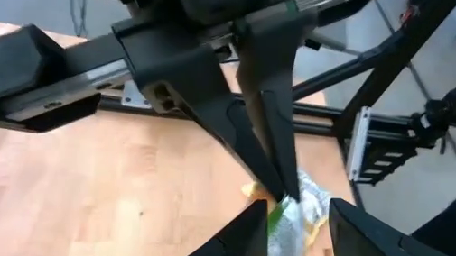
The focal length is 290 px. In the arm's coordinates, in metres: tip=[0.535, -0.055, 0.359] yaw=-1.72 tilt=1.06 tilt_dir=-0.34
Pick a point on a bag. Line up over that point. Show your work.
Bag: pixel (289, 249)
Spot straight below the gripper: (278, 230)
Offset right in the picture ≈ 0.006 m
Offset up in the picture ≈ -0.005 m
Picture right, in the arm's axes = (cos(yaw), sin(yaw)) = (cos(-1.72), sin(-1.72)) = (-0.149, -0.989)
Picture up, in the arm's axes = (-sin(yaw), cos(yaw)) = (0.989, -0.149)
Move = offset right * picture right + offset up * picture up = 0.006 * (-0.149, -0.989) + (-0.005) * (0.989, -0.149) = (-0.006, -0.005) m
Target = tip + move = (0.535, -0.055) + (-0.006, -0.005) = (0.529, -0.060) m
Distance to move = sqrt((-0.006)^2 + (-0.005)^2) = 0.008 m
Already lined up (within 0.02 m)? 0.008 < 0.02, so yes
